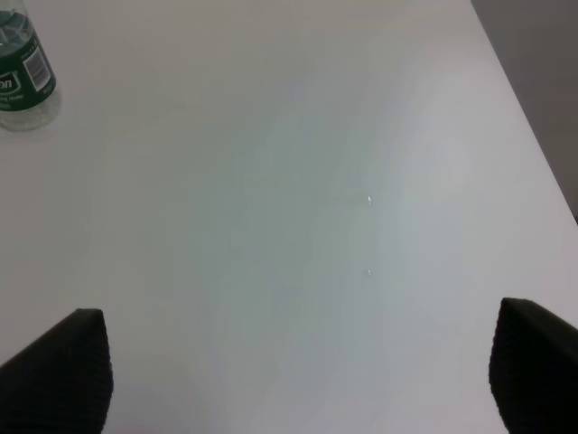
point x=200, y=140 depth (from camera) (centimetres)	46
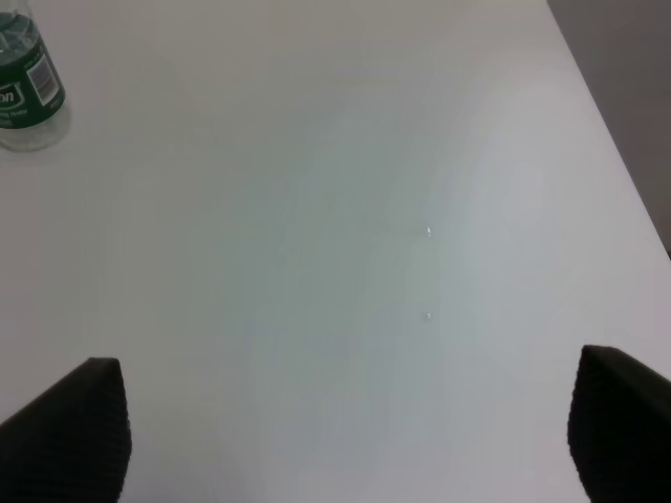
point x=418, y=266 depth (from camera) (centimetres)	42
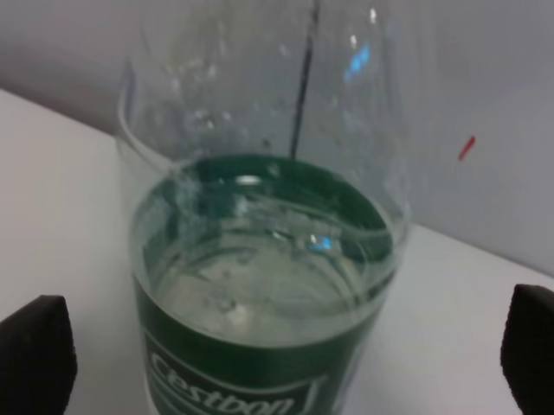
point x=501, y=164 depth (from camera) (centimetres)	20
